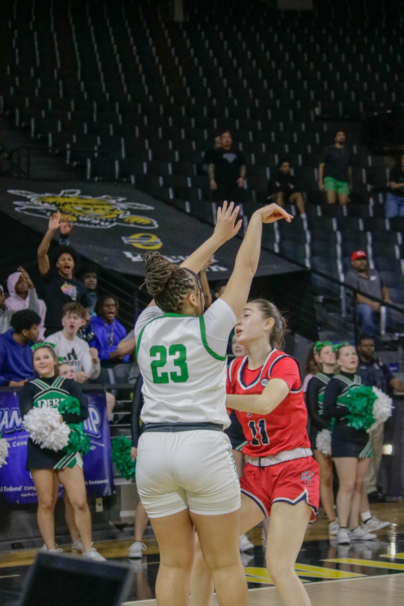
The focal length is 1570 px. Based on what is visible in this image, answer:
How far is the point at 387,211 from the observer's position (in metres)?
28.8

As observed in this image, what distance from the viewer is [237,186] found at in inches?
1079

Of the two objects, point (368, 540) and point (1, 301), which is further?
point (1, 301)

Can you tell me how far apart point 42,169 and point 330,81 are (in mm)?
11484

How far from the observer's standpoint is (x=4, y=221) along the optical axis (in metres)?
21.3

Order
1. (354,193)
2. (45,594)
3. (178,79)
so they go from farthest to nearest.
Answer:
(178,79) → (354,193) → (45,594)

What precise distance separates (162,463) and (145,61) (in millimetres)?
32104

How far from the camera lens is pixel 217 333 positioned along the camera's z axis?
230 inches

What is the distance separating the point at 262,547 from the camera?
13.8 m

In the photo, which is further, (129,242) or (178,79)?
(178,79)

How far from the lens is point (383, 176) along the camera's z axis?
3189 cm

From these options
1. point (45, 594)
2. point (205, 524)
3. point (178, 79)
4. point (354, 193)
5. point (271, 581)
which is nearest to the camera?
point (45, 594)

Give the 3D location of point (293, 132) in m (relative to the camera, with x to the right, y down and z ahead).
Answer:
(2.01, -3.75, 34.61)

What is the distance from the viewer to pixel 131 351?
17280mm

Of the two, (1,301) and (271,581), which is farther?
(1,301)

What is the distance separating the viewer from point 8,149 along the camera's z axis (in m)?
29.8

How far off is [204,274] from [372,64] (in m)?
26.0

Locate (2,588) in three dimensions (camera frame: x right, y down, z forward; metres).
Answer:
(-1.34, 1.91, 10.53)

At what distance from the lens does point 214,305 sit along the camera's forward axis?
230 inches

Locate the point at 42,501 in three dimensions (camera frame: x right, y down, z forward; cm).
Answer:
(-127, 158, 1254)

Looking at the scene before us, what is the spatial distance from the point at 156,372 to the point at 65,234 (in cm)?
1329

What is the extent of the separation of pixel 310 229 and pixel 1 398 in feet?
42.9

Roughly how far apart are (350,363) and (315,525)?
7.29 ft
